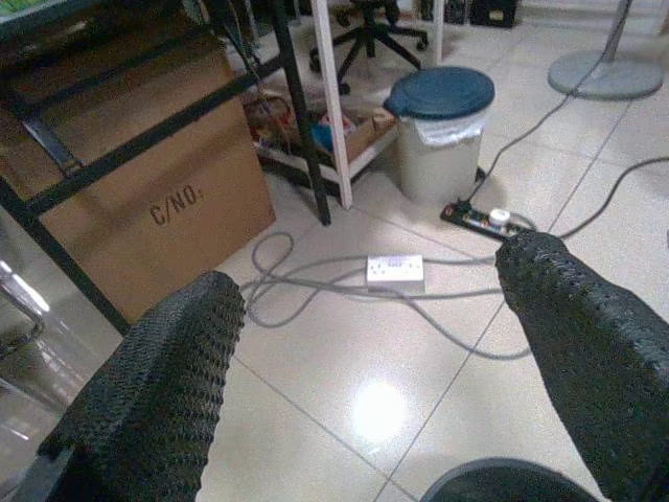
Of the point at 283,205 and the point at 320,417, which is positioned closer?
the point at 320,417

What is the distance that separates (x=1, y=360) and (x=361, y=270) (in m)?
0.883

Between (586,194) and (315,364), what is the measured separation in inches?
33.66

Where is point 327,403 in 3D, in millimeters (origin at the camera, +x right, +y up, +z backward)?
(-22, -305, -851)

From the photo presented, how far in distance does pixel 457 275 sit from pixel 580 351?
97.6 cm

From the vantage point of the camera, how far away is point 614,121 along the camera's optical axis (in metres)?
1.351

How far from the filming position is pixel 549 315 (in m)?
0.080

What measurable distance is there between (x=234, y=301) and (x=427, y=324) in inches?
34.57

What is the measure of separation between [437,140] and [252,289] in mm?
579

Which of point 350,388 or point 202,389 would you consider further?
point 350,388

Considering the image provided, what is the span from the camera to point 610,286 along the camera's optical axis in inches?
2.78

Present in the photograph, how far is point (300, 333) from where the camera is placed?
0.965 metres

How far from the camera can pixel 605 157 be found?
1.241 metres

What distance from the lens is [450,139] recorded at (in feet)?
3.330

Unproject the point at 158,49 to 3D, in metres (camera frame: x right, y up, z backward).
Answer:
(-0.315, 0.350, -0.739)

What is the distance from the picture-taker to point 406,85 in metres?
1.061

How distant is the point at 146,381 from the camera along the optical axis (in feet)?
0.203

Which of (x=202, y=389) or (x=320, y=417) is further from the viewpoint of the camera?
(x=320, y=417)

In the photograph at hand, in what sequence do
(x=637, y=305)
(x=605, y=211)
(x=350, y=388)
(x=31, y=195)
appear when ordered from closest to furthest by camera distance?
(x=637, y=305) < (x=31, y=195) < (x=350, y=388) < (x=605, y=211)

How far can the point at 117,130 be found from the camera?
78.5cm

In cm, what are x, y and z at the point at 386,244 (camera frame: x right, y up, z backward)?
(12.4, 1.7, -111.5)

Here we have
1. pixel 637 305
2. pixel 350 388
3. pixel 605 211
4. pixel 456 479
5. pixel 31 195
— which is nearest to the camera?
pixel 637 305

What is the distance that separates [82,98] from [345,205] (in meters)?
0.685
